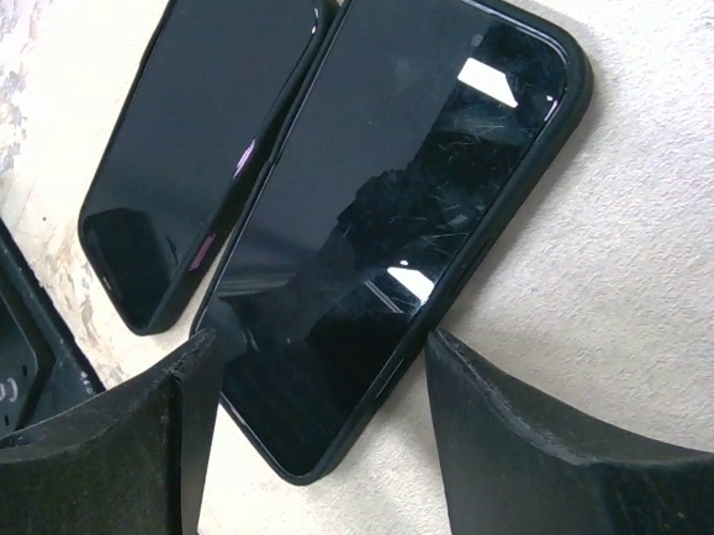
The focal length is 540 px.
How much distance separates the camera from the surface at <229, 186>, in metres?
Answer:
About 0.185 metres.
Which has more distance from the camera: the surface at <109, 120> or the surface at <148, 275>?
Answer:
The surface at <109, 120>.
Estimate depth: the surface at <421, 391>. Give it in metres.
Answer:
About 0.157 metres.
For this image, determine the depth of the surface at <1, 9>. Give it in metres.
Answer:
About 0.305 metres.
Is the camera more than 0.4 metres away from the surface at <191, 120>?
Answer:
No.
How far is the surface at <236, 139> from where the picture was taken, in metres?
Answer:
About 0.182 metres.
Measure the surface at <191, 120> to the surface at <236, 139>, straight line. Give it in metres.
Answer:
About 0.025 metres.
